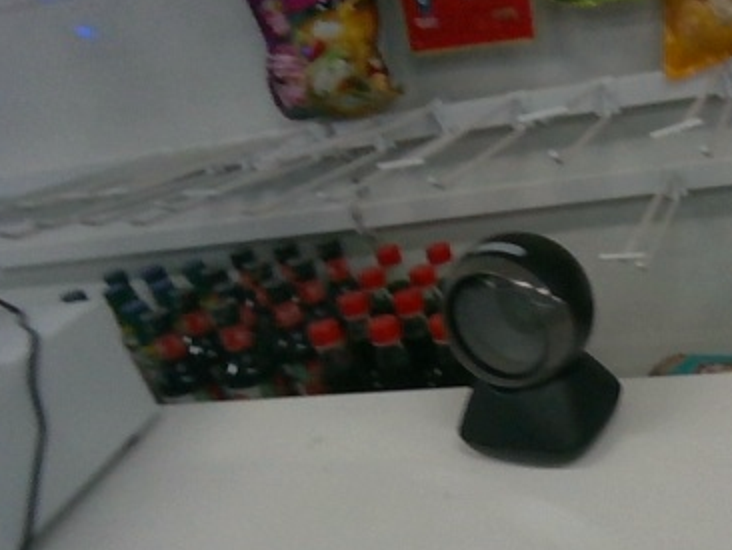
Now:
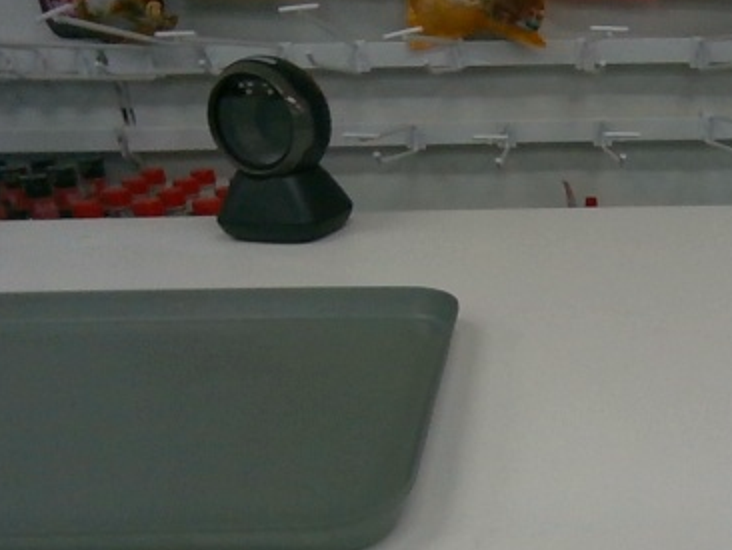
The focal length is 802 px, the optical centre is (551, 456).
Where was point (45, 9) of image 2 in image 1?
[274, 94]
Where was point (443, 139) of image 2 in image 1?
[709, 180]
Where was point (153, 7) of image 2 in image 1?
[377, 79]
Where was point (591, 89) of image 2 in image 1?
out of view
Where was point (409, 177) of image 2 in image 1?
[667, 225]
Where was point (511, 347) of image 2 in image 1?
out of view
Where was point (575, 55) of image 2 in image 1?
out of view
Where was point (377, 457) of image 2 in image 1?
out of view
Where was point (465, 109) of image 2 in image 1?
out of view
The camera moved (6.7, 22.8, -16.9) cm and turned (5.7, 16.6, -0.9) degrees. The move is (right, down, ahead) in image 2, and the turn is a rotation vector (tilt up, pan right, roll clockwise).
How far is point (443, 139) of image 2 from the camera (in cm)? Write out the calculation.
Match in image 1: (709, 180)
Lens distortion: small
Corrected for the turn = (709, 180) rotated by (-5.7, -16.6, 0.9) degrees = (477, 271)
Disparity in y = 271 - 139 = 132 px
Pixels from centre = 271 - 456 = -185 px
Depth = (focal length · move down - pixels from centre · move ahead) / disparity = (802 · 22.8 - (-185) · (-16.9)) / 132 = (18285.6 - 3126.5) / 132 = 15159.1 / 132 = 114.8 cm
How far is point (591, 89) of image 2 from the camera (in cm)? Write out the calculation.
Match in image 1: out of view, so can't triangulate
Depth ≈ 112.4 cm
